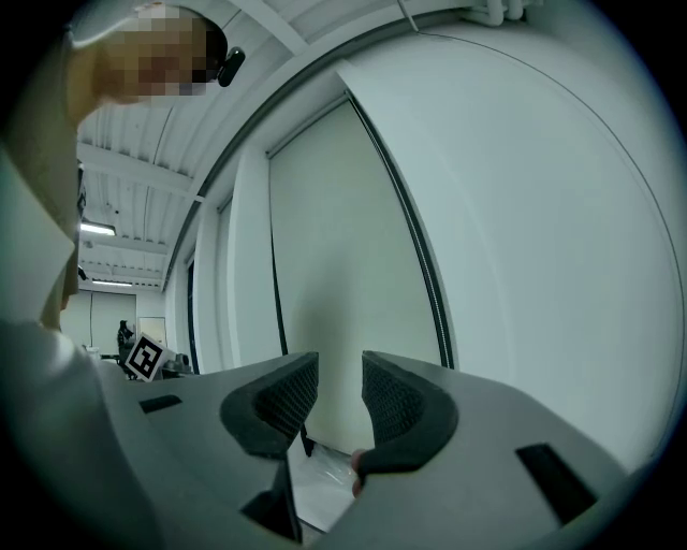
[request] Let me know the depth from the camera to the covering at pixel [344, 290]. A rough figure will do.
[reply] 66 centimeters
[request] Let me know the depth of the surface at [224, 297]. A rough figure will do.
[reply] 118 centimeters
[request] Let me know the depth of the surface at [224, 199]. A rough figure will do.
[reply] 141 centimeters
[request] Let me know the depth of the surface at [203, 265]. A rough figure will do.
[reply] 127 centimeters
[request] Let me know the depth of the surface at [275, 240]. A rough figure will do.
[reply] 92 centimeters
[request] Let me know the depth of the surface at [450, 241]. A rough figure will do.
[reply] 27 centimeters
